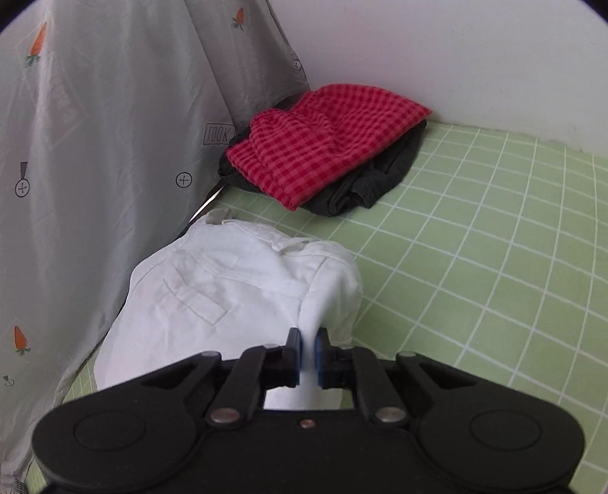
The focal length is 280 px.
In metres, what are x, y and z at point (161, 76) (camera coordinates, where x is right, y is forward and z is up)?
(-0.227, 0.321, 0.288)

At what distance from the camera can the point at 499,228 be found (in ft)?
0.77

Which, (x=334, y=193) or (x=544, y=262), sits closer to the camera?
(x=544, y=262)

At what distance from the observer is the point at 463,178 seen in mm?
295

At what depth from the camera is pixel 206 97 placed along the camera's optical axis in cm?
39.1

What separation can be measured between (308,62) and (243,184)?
0.923 ft

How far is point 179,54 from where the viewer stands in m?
0.32

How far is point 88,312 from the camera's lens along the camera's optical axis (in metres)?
0.38

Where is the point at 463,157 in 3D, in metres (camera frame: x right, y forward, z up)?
(0.204, 0.316, 0.141)

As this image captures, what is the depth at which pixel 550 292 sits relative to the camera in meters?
0.18

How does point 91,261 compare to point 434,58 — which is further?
point 91,261

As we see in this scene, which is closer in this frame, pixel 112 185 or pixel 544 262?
pixel 544 262

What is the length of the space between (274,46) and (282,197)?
352 mm

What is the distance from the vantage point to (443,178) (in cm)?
30.9

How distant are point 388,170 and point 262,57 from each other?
34.2cm

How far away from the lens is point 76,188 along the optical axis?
0.997ft

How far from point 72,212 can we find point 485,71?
0.62 meters

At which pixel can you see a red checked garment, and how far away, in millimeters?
[323,148], 326 millimeters
